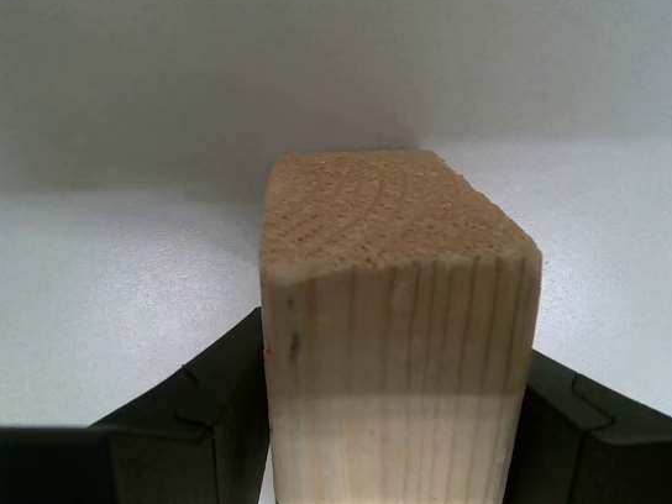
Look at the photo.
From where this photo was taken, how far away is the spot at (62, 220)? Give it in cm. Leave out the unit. 11.4
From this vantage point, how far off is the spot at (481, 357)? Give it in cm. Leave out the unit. 6.7
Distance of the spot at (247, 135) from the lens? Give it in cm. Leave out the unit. 11.1
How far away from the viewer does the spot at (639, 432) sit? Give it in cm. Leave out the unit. 5.8
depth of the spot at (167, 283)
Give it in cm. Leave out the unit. 12.4
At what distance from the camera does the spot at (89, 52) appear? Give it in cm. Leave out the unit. 9.9
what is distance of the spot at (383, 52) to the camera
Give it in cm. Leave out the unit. 10.6
